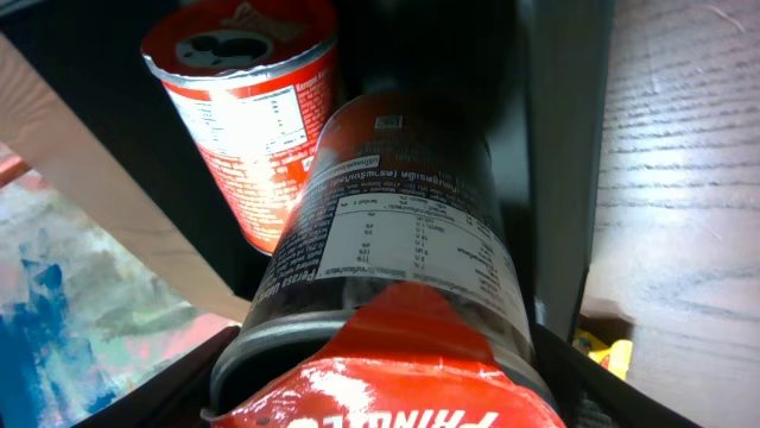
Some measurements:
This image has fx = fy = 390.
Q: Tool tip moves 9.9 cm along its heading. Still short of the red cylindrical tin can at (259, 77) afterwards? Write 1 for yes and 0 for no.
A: 0
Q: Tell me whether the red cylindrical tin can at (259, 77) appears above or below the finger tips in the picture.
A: above
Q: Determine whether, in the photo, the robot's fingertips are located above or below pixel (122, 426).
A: above
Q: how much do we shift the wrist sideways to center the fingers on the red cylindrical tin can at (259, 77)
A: 3.6 cm left
